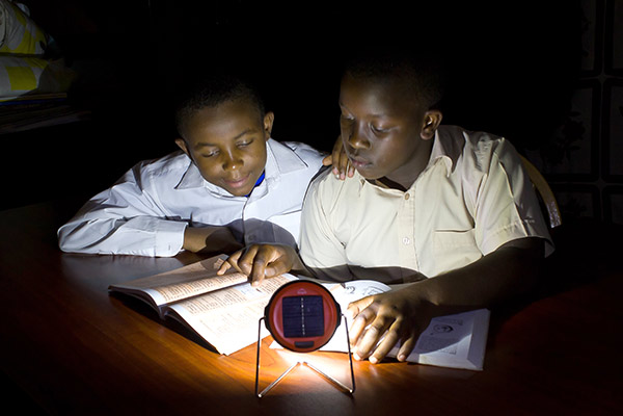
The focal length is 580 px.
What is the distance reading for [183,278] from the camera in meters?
1.31

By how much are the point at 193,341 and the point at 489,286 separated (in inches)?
22.5

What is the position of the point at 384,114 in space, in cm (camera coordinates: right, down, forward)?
(16, -20, 123)

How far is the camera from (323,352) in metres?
1.00

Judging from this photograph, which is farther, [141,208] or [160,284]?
[141,208]

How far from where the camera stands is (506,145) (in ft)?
4.56

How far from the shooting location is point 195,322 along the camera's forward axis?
1.06m

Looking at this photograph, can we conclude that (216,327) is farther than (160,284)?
No

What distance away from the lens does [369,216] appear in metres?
1.47

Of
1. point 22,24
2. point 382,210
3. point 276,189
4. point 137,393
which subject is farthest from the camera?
point 22,24

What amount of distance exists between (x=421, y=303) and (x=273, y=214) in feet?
2.72

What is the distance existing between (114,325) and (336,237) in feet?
2.00

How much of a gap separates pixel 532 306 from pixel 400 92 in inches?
20.2

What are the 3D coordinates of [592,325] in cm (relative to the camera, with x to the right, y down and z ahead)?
(50, 21, 103)

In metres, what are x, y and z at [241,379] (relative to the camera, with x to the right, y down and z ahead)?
(-0.11, 0.28, 0.94)

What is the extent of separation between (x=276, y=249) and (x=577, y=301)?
2.07ft

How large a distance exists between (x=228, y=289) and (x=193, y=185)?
667 millimetres

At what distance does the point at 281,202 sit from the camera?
1.80m

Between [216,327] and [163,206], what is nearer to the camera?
[216,327]

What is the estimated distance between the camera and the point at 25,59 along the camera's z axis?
9.82 feet

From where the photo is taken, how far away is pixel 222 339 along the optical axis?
40.4 inches

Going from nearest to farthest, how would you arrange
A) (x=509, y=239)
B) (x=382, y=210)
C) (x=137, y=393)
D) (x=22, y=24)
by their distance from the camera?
(x=137, y=393) → (x=509, y=239) → (x=382, y=210) → (x=22, y=24)

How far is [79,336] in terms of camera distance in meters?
1.12
